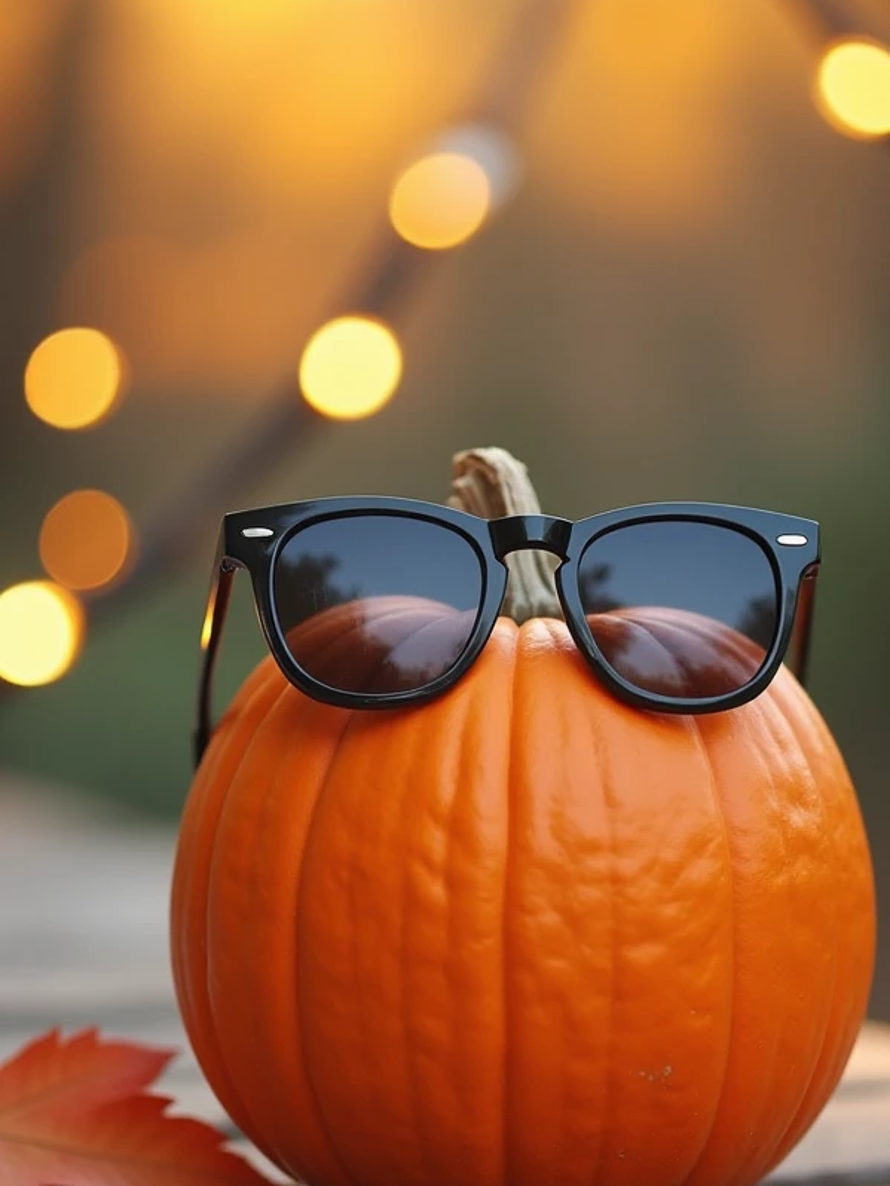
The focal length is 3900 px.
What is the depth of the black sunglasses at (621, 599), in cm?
82.4
